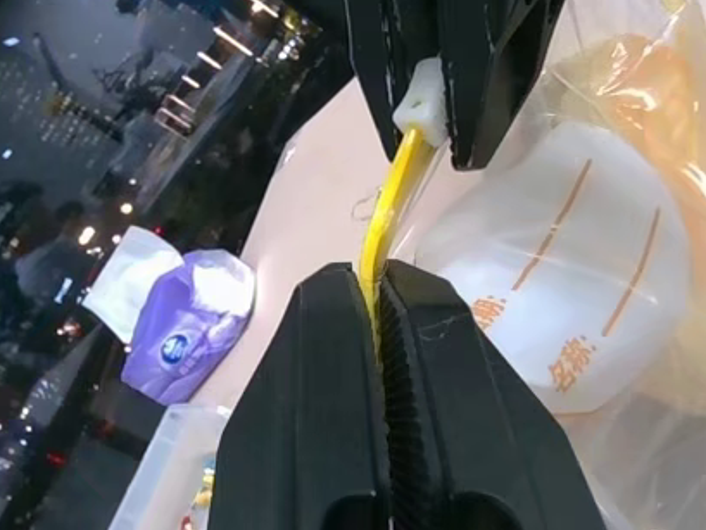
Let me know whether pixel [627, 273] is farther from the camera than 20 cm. no
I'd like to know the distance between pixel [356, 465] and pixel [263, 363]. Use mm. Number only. 16
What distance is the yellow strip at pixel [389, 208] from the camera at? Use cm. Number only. 9.7
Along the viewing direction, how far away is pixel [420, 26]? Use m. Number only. 0.096
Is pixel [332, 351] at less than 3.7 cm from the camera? no
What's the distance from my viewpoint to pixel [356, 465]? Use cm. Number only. 6.3
